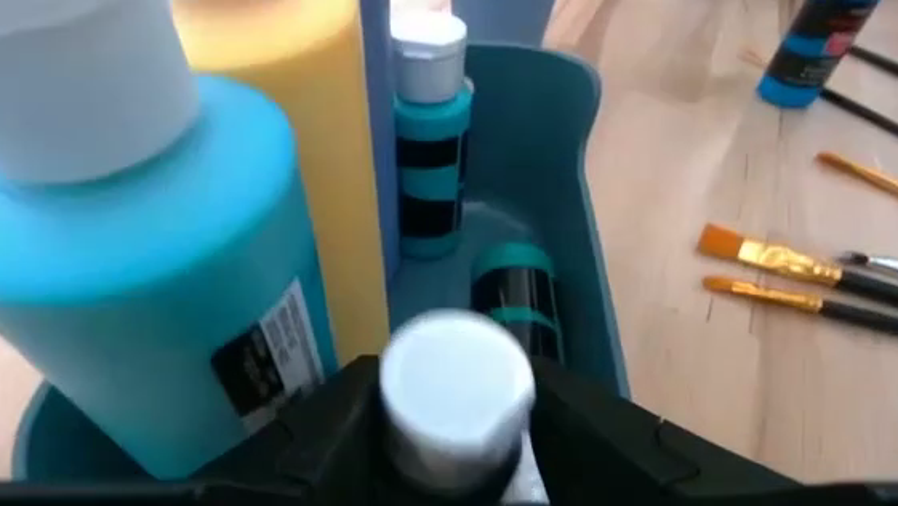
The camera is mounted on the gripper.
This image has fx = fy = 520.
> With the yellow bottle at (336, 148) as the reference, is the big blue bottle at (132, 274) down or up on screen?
Down
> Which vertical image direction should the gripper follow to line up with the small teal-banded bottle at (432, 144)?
Up
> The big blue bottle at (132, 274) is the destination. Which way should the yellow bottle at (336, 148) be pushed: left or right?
Left
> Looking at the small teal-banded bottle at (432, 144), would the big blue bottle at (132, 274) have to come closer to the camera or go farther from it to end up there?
Farther
